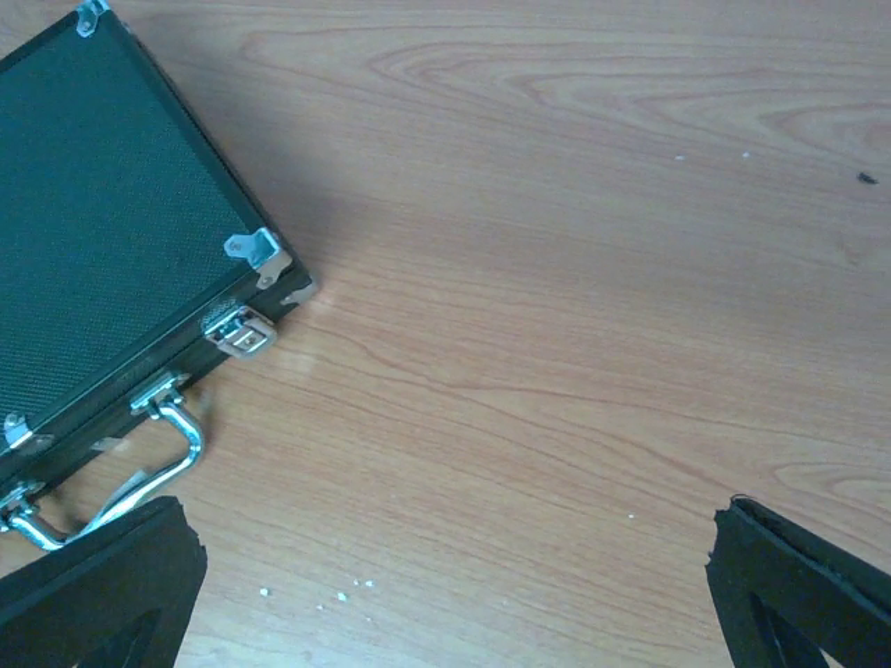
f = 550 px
| estimated width of the silver latch at (x=242, y=333) | 0.027 m |
| sensor-to-silver latch at (x=242, y=333) distance | 0.279 m |
